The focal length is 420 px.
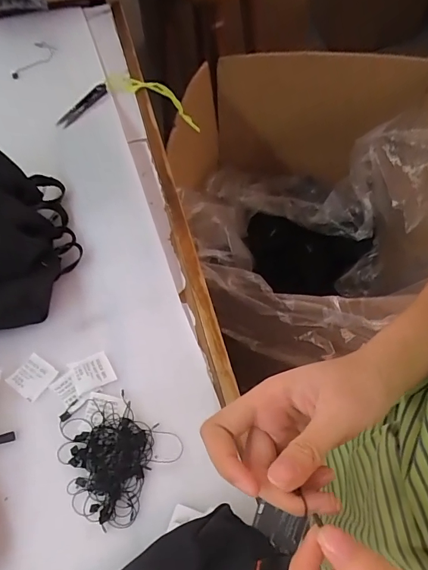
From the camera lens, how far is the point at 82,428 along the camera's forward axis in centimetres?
39.4

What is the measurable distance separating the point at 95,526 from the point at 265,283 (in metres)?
0.443

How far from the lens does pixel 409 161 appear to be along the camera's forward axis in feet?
3.025

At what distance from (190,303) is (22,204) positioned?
0.218 m

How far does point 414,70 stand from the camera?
52.41 inches

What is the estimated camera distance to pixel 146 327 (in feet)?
1.541

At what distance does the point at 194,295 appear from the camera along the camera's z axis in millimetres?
488

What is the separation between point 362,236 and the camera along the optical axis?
109.5 cm

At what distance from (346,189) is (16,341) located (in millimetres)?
922

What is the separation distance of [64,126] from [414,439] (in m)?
0.582

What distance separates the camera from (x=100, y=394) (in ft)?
1.359

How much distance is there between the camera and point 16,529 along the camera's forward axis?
34.5 cm

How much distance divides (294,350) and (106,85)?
1.619ft

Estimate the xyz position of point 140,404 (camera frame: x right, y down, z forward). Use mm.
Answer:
(-74, 124, 408)

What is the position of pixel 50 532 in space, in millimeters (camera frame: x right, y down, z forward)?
(-147, 223, 342)

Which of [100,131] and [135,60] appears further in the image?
[135,60]

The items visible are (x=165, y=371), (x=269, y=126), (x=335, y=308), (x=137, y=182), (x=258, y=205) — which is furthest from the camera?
(x=269, y=126)

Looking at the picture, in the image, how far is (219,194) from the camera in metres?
1.045

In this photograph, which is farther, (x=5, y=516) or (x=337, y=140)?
(x=337, y=140)

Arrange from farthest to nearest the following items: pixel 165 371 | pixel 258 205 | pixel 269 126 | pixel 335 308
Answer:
pixel 269 126
pixel 258 205
pixel 335 308
pixel 165 371

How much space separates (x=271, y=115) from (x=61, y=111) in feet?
2.043

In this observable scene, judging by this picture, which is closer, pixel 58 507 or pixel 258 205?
pixel 58 507

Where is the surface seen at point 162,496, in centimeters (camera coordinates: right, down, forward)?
(-4.8, 19.6, 35.4)
